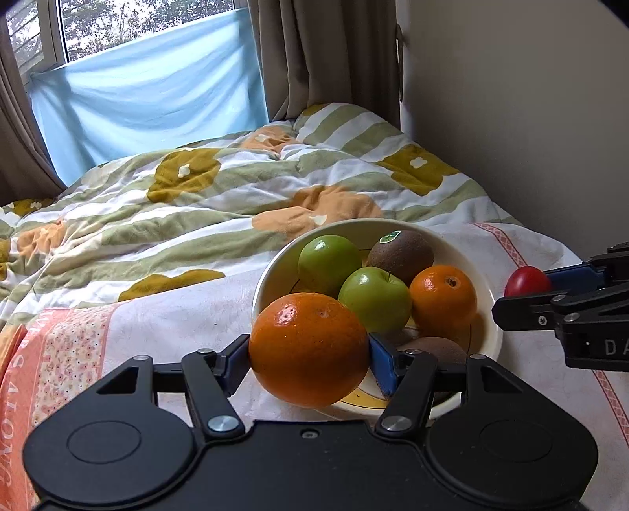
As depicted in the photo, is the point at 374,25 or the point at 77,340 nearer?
the point at 77,340

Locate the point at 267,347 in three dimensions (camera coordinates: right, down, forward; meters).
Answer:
(-0.019, 0.032, 0.123)

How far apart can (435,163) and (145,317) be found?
2.595ft

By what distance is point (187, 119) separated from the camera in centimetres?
116.8

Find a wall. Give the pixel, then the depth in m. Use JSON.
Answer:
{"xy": [531, 118], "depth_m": 0.570}

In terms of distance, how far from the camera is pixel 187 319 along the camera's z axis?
0.857ft

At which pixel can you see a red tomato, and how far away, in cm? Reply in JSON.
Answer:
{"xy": [527, 281], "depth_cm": 13.1}

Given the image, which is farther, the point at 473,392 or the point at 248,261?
the point at 248,261

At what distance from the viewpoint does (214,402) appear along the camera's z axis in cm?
7.1

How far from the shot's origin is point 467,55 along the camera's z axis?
681mm

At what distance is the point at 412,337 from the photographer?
0.215 meters

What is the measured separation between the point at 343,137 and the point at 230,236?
1.892ft

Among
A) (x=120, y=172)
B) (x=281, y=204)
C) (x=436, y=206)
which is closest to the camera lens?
(x=436, y=206)

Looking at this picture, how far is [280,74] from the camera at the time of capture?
971 mm

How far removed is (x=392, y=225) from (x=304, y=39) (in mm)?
980

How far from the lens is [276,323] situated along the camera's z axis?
0.415 ft

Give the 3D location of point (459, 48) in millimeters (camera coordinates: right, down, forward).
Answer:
(520, -780, 693)

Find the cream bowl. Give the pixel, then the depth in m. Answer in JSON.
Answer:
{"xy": [275, 271], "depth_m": 0.251}

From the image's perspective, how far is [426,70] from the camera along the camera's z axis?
90.9 cm

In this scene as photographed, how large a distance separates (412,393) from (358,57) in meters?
1.354
